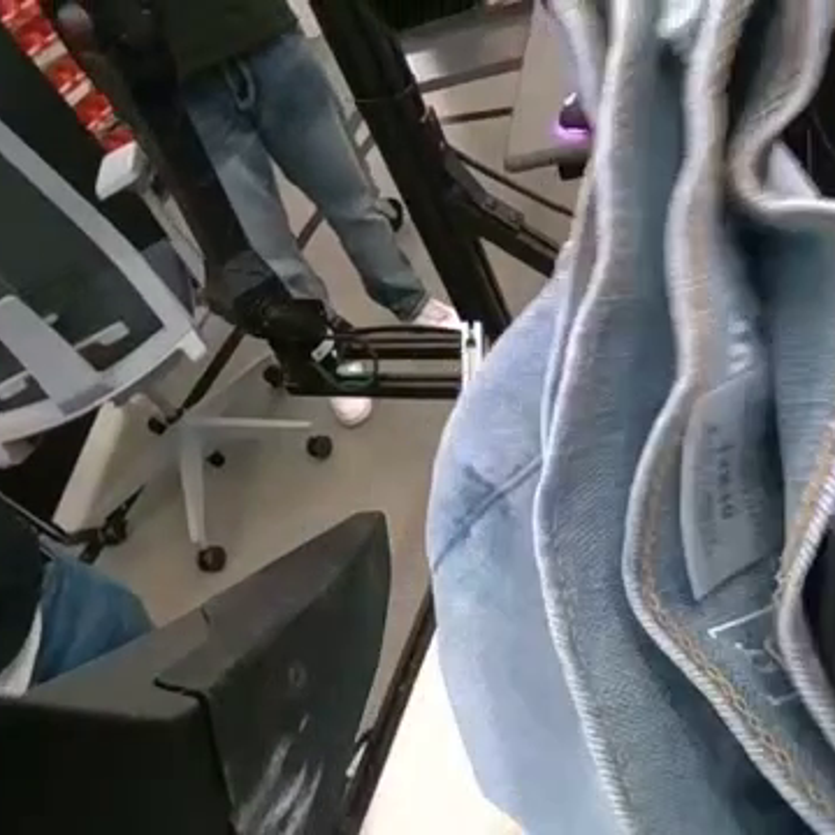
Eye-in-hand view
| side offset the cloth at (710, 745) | Right: 1.7 cm. |
